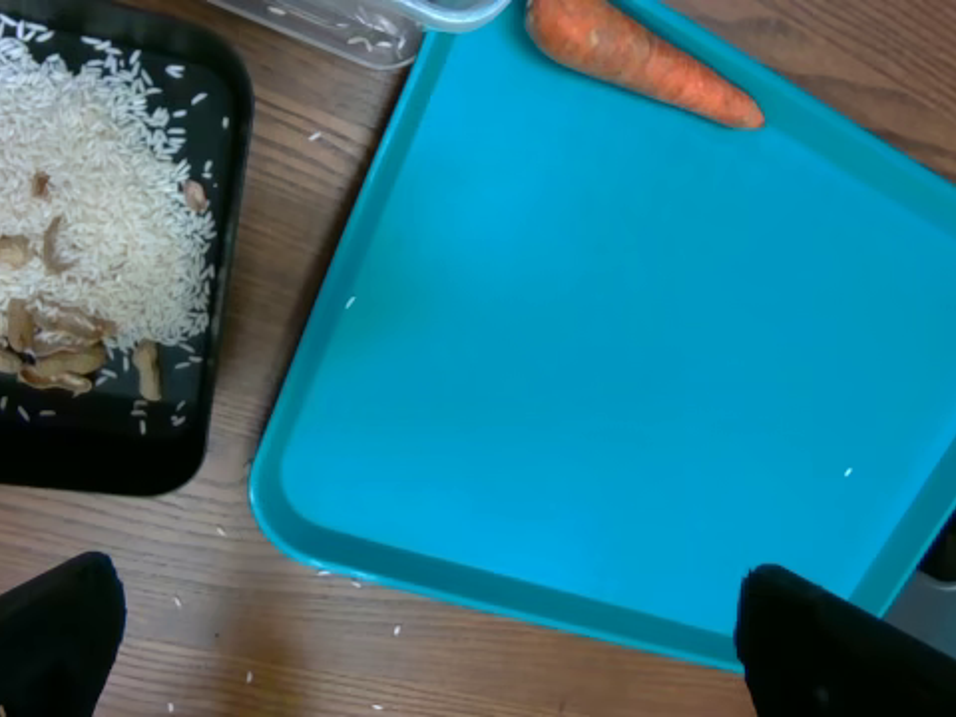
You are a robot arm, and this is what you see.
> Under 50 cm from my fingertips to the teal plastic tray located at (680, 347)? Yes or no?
Yes.
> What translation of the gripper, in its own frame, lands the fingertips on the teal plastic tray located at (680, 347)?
Right by 13.1 cm, then down by 7.2 cm, then forward by 23.9 cm.
